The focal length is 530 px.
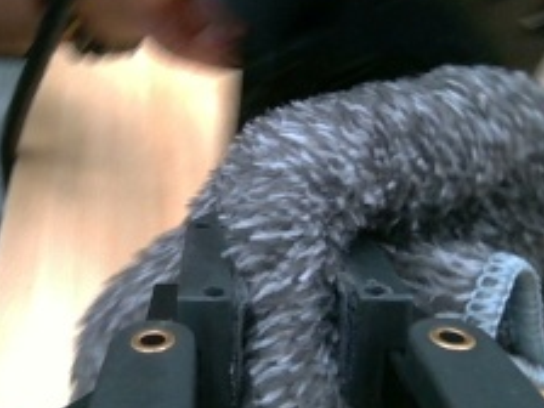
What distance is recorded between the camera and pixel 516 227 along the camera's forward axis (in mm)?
97

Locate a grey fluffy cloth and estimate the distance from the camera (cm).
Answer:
[394,241], 9.5 cm

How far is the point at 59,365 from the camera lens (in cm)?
21.4

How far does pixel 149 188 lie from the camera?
315 millimetres

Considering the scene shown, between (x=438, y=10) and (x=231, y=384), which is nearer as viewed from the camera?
(x=231, y=384)

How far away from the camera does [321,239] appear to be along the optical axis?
81mm

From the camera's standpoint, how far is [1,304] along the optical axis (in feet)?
0.769

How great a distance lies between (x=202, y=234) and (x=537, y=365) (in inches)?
2.94

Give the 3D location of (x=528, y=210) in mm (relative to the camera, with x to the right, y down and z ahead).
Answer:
(45, 1, 96)

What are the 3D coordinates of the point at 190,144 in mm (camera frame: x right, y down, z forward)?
(-56, -40, 357)

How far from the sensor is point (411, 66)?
127mm

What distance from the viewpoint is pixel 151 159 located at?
339 millimetres

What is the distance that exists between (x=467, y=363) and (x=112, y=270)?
22.2 cm

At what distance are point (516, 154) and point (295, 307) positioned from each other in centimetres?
4.6

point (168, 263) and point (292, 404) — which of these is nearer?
point (292, 404)

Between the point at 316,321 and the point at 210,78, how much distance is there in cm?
38.3

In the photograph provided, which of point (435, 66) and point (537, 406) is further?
point (435, 66)

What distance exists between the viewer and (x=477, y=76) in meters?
0.102
